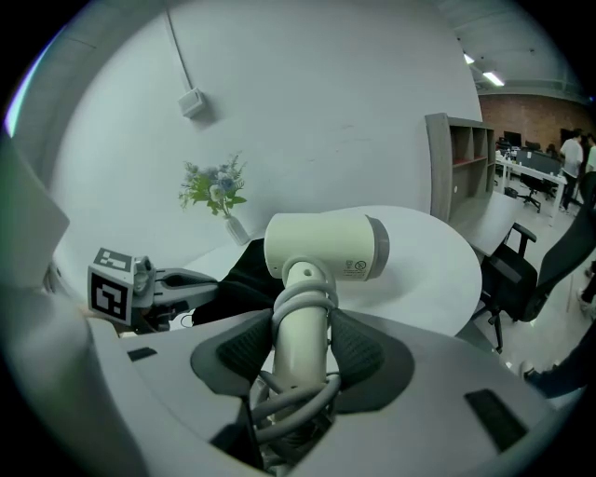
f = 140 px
1. How much farther away does point x=398, y=182 sit than point x=359, y=296 in mm? Just the number.
410
2. How much farther away does point x=229, y=130 sit than point x=392, y=223 in mm? Just the number.
102
3. How far away does point x=300, y=159 sit from the point where this was shot in mm? Just the number.
514
